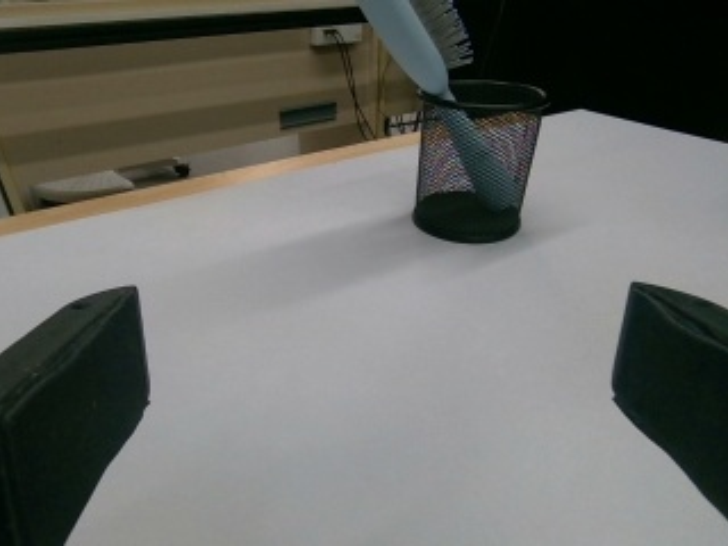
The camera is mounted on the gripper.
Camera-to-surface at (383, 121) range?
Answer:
70.5 inches.
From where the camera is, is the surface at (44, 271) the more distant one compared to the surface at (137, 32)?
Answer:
Nope.
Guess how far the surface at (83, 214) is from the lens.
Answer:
17.7 inches.
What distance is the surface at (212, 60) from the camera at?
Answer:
53.8 inches.
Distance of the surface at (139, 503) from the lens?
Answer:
7.1 inches.
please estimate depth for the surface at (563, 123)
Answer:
25.1 inches.
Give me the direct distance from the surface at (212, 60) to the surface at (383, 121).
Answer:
25.8 inches.
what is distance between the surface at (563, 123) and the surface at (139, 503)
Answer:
24.8 inches.
